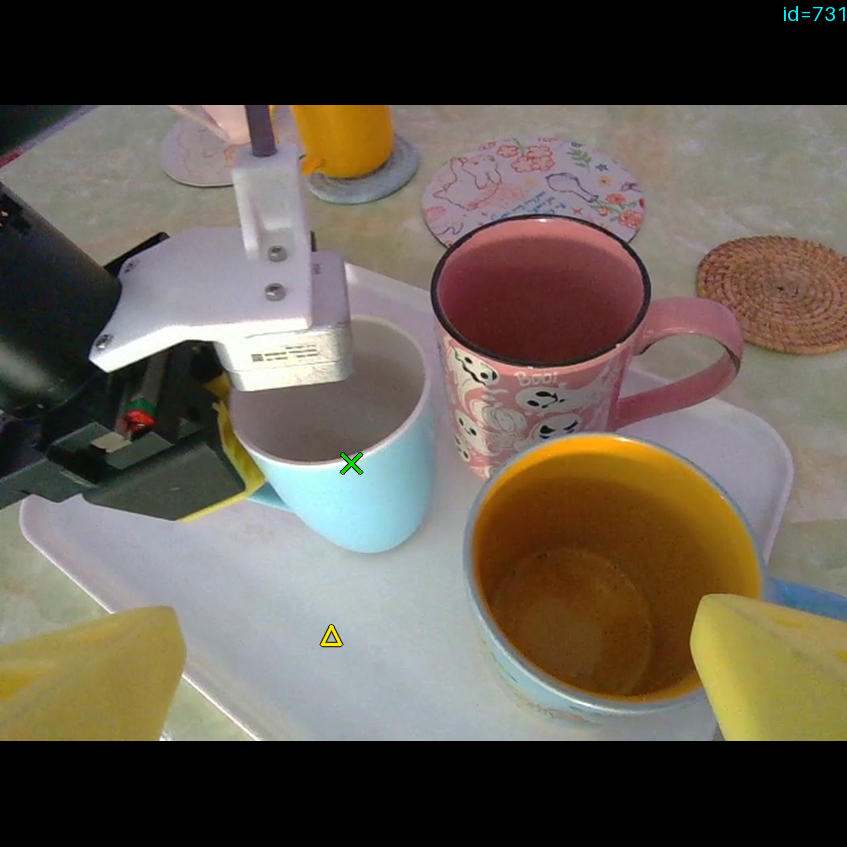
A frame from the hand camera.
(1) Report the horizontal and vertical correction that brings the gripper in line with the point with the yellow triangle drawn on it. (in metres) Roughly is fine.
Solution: left 0.05, then down 0.13
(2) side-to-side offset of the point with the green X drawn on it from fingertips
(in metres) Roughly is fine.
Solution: left 0.03
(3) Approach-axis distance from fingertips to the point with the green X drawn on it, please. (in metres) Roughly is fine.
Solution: 0.09
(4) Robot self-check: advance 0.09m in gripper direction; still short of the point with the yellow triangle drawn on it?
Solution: yes
